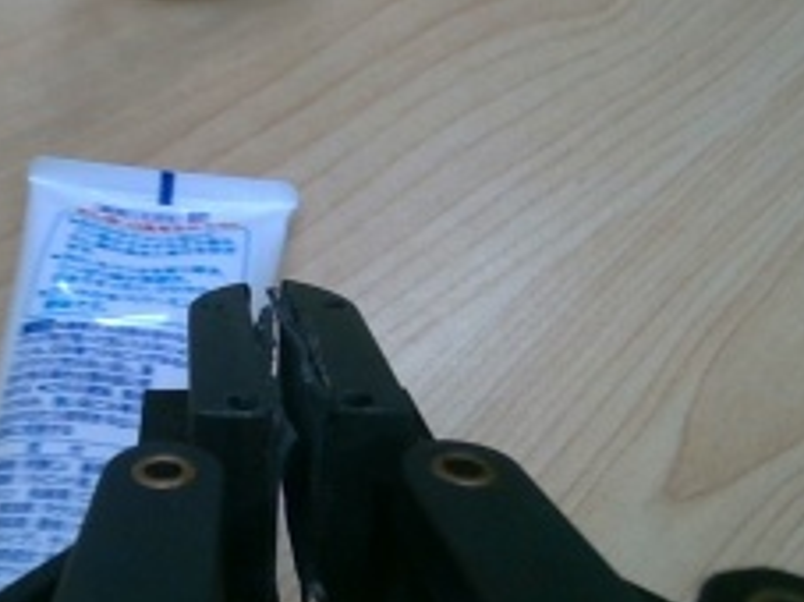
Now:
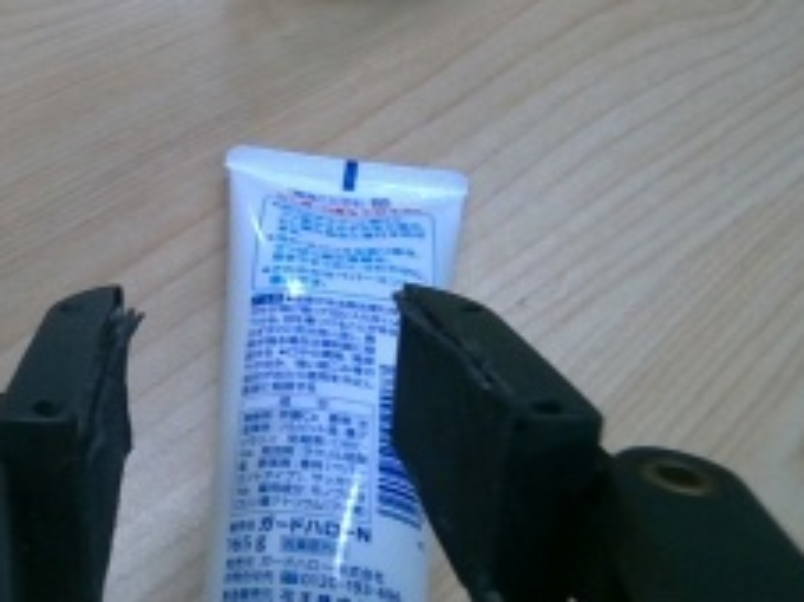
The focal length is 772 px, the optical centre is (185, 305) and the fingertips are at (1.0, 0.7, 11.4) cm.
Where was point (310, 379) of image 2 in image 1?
[67, 420]
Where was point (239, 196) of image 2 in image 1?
[33, 212]
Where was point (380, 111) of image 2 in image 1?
[212, 120]
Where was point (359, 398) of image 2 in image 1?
[120, 441]
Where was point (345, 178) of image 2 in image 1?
[161, 191]
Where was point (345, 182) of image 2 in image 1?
[161, 195]
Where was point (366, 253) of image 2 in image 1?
[164, 272]
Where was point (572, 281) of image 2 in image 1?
[415, 301]
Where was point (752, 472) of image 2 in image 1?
[608, 514]
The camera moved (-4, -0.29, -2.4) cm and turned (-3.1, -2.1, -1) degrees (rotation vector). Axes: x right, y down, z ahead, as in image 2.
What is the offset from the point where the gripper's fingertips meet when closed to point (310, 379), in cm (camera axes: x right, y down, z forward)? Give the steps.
Same point in image 1: (67, 420)
Lens distortion: small
Without the rotation = (67, 420) rotated by (3.1, 2.1, 1) degrees = (95, 375)
Shift in x = 95 - 310 = -215 px
Pixels from centre = 95 - 185 = -90 px
Depth = (focal length * move right - pixels from centre * move ahead) / shift = (772 * (-4) - (-90) * (-2.4)) / (-215) = (-3088 - 216) / (-215) = -3304 / (-215) = 15.4 cm
Right of the camera = (x - centre x) * depth / focal length = (310 - 185) * 15.4 / 772 = 2.5 cm
Down from the camera = (y - centre y) * depth / focal length = (379 - 305) * 15.4 / 772 = 1.5 cm
Offset = (right, down, depth) - fingertips = (2.5, 1.5, 15.4) - (1.0, 0.7, 11.4) = (1.5, 0.8, 4.0) cm
Between the fingers? no
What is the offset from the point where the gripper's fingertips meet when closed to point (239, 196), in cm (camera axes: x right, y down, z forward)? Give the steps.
Same point in image 1: (33, 212)
Lens distortion: small
Without the rotation = (33, 212) rotated by (3.1, 2.1, 1) degrees = (63, 168)
Shift in x = 63 - 239 = -176 px
Pixels from centre = 63 - 185 = -122 px
Depth = (focal length * move right - pixels from centre * move ahead) / shift = (772 * (-4) - (-122) * (-2.4)) / (-176) = (-3088 - 292.8) / (-176) = -3380.8 / (-176) = 19.2 cm
Right of the camera = (x - centre x) * depth / focal length = (239 - 185) * 19.2 / 772 = 1.3 cm
Down from the camera = (y - centre y) * depth / focal length = (196 - 305) * 19.2 / 772 = -2.7 cm
Offset = (right, down, depth) - fingertips = (1.3, -2.7, 19.2) - (1.0, 0.7, 11.4) = (0.3, -3.4, 7.8) cm
Between the fingers? no
